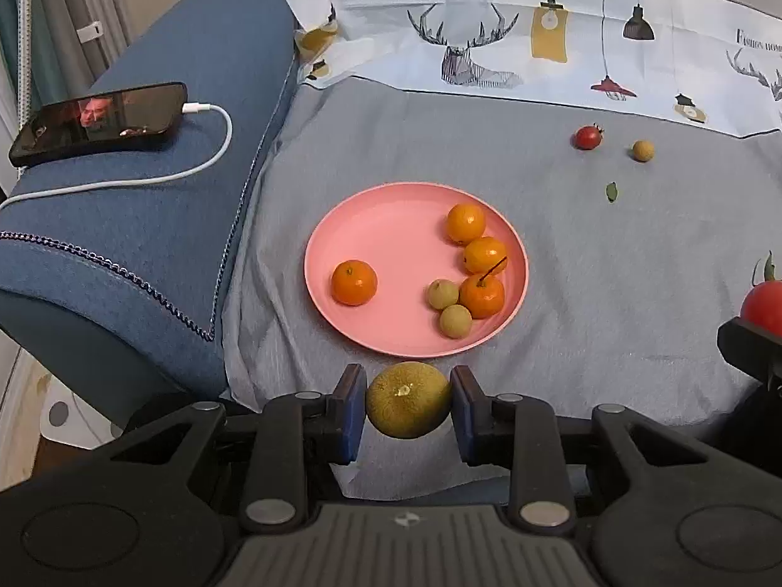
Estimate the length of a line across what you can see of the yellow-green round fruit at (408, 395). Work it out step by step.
True size ≈ 2.3 cm
Endpoints: (408, 361), (408, 439)
Size in the image = 439 − 361 = 78 px
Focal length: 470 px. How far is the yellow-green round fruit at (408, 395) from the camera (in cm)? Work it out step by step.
Distance = focal length × true size / size in the image = 470 × 2.3 / 78 = 13.9 cm
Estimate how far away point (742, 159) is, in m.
0.566
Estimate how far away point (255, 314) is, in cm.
37.8
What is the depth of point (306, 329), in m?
0.373
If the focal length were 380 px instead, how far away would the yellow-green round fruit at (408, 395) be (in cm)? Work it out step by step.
Distance = focal length × true size / size in the image = 380 × 2.3 / 78 = 11.2 cm
